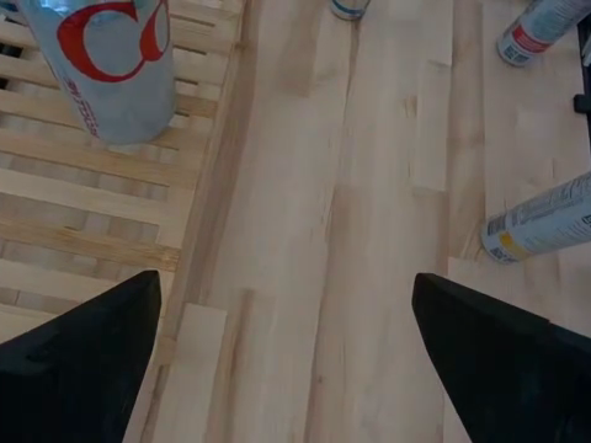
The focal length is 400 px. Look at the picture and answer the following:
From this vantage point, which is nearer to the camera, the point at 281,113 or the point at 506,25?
the point at 281,113

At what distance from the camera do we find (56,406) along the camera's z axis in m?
0.056

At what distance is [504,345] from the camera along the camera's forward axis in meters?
0.078

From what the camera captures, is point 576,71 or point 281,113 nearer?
point 281,113

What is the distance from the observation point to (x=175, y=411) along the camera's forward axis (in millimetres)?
356

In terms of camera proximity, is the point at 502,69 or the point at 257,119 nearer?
the point at 257,119

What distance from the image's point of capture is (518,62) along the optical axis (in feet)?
1.862

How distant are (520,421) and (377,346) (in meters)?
0.355

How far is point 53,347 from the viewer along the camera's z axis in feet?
0.195

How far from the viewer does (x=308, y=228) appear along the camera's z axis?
1.442ft

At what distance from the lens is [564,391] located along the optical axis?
0.217 feet

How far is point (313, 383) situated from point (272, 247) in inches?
5.55

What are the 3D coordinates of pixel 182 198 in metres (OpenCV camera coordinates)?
(-0.072, -0.014, 0.248)

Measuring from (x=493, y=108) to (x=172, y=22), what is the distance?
17.12 inches

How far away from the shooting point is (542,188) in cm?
52.1

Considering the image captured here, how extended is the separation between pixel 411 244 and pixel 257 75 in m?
0.272

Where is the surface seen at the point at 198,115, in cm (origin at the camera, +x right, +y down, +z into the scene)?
(-6.6, -7.3, 26.8)

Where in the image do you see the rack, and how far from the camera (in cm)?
[142,252], 23.2 cm
